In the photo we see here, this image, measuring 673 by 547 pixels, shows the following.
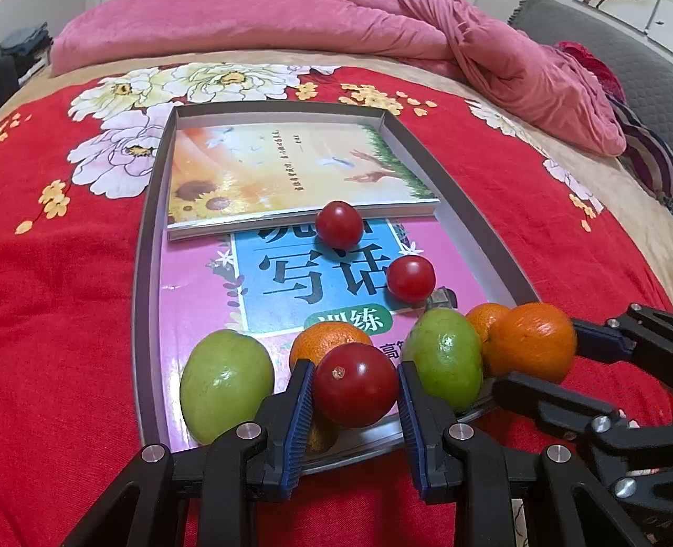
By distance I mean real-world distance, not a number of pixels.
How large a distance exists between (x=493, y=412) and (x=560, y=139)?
72.4 centimetres

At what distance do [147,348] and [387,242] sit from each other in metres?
0.166

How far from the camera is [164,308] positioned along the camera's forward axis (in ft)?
0.524

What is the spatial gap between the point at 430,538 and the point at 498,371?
91mm

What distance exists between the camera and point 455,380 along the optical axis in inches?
4.94

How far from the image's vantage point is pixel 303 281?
7.42 inches

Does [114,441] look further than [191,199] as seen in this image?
No

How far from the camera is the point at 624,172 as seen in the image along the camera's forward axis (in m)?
0.672

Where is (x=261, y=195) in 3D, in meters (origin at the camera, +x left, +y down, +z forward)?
(0.052, -0.054, 0.215)

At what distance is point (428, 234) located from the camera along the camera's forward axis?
241 millimetres

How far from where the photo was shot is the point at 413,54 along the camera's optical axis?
0.623 m

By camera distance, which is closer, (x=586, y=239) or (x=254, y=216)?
(x=254, y=216)

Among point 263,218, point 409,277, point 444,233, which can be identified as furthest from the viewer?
point 444,233

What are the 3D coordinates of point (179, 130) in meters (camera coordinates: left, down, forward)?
(0.148, -0.134, 0.256)

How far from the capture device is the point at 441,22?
60.3cm

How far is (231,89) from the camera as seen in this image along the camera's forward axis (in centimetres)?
33.4

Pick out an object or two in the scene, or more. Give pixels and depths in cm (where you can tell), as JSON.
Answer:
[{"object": "gray tray", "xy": [147, 263], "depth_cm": 15.3}, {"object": "red tomato", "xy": [354, 385], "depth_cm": 10.0}, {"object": "bed", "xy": [40, 346]}, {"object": "books", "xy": [286, 174], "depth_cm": 23.9}]

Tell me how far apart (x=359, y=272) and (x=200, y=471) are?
15.3cm
